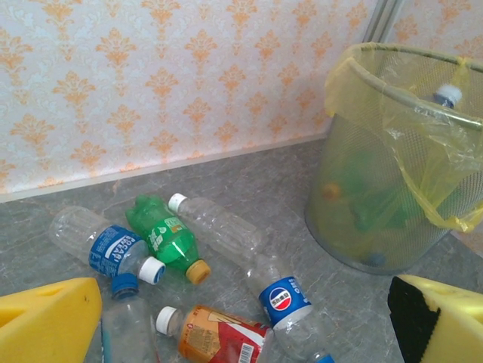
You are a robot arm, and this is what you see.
Operator: Is the green bottle @ (171, 242) narrow enough to be grasped by fingers that can open only to 0.084 m?
Options: No | Yes
Robot: Yes
Operator: With the gripper camera view in mind, would the blue-labelled bottle @ (113, 249) be wider than 0.11 m?
Options: Yes | No
Robot: No
Operator: which way should the blue-labelled bottle @ (113, 249) move sideways to be horizontally centered in the image? one word please.
Options: left | right
Robot: right
Operator: Please state how far the green bottle @ (171, 242) has to travel left/right, up/down and forward/back, in directions relative to the camera, to get to the blue-labelled bottle @ (113, 249).
Options: right 0.067 m / down 0.004 m / back 0.030 m | left 0.067 m / down 0.004 m / back 0.030 m
Robot: left 0.067 m / down 0.004 m / back 0.030 m
